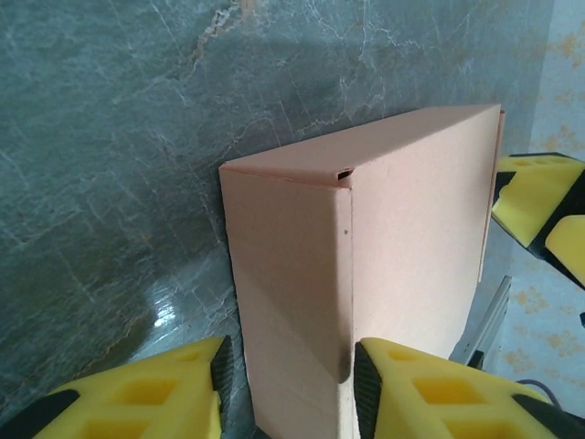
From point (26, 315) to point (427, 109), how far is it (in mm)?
191

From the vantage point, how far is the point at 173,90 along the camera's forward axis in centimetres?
8.8

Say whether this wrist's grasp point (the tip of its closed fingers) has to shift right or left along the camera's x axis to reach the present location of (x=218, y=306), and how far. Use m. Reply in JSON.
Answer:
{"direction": "left", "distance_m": 0.023}

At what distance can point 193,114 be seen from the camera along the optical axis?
9.4 centimetres

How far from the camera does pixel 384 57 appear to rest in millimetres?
162

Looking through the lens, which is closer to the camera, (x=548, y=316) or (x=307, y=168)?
(x=307, y=168)

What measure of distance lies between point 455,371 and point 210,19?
0.100 metres

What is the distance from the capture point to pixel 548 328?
2.075ft

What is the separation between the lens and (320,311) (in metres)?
0.090

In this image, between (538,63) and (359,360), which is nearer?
(359,360)

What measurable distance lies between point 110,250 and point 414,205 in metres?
0.087

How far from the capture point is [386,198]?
0.096 m

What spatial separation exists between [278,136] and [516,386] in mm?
91

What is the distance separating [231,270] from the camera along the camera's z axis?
0.115m

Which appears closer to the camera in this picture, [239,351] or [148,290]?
[148,290]

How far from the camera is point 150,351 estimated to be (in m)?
0.097

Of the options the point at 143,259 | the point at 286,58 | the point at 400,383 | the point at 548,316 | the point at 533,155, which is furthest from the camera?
the point at 548,316

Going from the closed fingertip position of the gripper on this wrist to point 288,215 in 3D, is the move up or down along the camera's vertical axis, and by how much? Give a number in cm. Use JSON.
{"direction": "up", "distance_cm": 3.6}

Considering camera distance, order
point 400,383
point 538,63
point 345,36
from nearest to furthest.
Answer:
1. point 400,383
2. point 345,36
3. point 538,63

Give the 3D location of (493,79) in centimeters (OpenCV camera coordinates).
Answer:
(17.9, -12.3, 31.1)

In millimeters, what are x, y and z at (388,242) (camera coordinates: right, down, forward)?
(29, 6, 103)

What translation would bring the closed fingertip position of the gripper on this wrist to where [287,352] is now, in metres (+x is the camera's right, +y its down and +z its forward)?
(-0.001, 0.004, 0.013)

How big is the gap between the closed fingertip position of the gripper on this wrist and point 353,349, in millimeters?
16

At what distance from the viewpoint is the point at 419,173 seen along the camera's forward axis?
11.0 centimetres

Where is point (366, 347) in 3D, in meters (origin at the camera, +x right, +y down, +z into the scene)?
(0.018, 0.029, 0.083)

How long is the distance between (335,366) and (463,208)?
0.102 metres
